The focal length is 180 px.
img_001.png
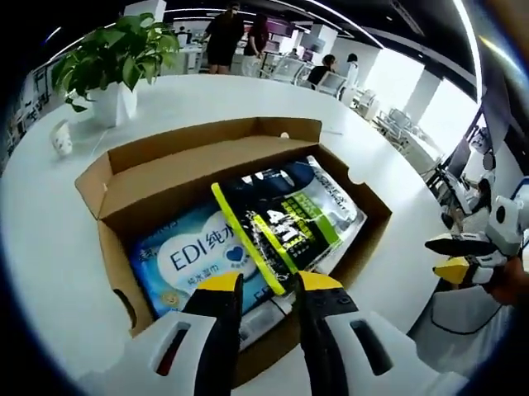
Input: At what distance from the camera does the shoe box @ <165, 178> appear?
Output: around 15.5 centimetres
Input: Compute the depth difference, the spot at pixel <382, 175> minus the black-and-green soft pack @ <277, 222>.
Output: around 29.5 centimetres
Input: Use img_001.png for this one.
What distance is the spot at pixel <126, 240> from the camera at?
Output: around 12.2 centimetres
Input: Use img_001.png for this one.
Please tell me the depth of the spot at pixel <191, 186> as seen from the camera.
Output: around 14.9 centimetres
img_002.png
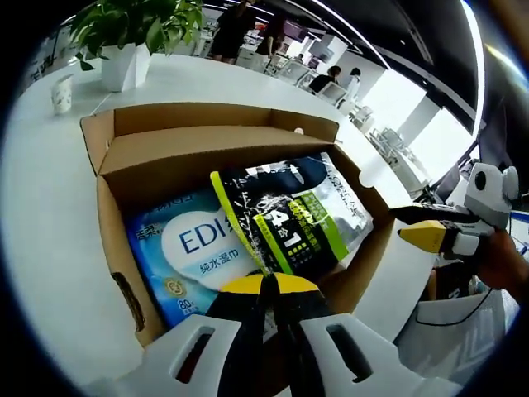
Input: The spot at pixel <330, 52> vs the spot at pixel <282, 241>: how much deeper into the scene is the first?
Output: around 262.1 centimetres
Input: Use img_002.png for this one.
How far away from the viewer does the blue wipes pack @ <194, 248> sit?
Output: around 12.2 centimetres
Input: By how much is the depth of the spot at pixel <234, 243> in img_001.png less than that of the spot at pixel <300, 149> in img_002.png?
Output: 4.5 centimetres
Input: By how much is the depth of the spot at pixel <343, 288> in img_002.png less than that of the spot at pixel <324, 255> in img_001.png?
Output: 2.7 centimetres
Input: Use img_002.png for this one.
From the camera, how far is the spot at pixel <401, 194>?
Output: around 61.9 centimetres
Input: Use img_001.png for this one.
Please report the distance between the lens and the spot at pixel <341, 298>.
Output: around 6.4 centimetres
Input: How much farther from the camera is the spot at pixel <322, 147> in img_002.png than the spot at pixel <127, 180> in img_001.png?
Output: 7.7 centimetres
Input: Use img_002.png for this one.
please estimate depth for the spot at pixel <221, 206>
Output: around 14.7 centimetres
